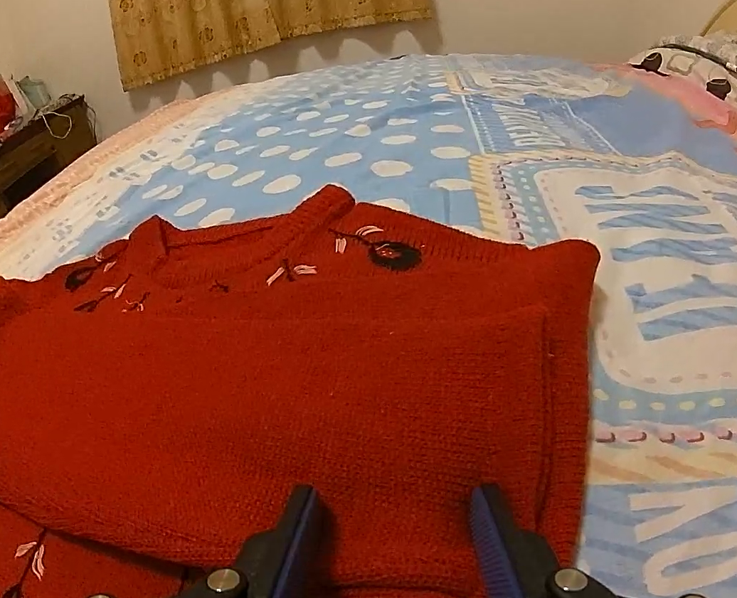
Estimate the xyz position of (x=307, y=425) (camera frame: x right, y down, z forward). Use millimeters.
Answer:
(-19, 38, 127)

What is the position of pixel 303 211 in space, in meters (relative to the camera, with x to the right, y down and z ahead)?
(-0.039, -0.054, 0.260)

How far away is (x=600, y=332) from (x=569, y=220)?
98mm

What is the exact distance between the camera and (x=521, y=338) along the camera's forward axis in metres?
0.132

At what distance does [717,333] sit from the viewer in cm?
15.4

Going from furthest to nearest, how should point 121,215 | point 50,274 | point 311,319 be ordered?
1. point 121,215
2. point 50,274
3. point 311,319

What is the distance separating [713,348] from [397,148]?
29.2 cm

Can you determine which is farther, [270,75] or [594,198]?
[270,75]

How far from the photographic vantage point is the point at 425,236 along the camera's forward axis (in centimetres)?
22.1

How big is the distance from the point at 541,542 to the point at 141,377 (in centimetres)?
16.3

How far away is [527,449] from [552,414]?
0.015m

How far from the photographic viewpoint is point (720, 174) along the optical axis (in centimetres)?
29.3

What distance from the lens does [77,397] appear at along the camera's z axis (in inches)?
6.57

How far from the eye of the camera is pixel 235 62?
1861 mm

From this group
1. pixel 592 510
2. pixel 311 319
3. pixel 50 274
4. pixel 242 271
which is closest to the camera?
pixel 592 510

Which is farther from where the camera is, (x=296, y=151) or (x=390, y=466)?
(x=296, y=151)

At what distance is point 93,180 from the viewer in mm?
593

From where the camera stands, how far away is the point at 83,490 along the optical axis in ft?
0.401

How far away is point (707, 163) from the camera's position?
31.3cm

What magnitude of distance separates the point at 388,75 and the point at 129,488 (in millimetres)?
868

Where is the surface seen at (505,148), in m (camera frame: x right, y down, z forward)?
(0.112, -0.132, 0.345)

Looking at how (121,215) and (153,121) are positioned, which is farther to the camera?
(153,121)

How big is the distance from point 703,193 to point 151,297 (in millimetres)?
393
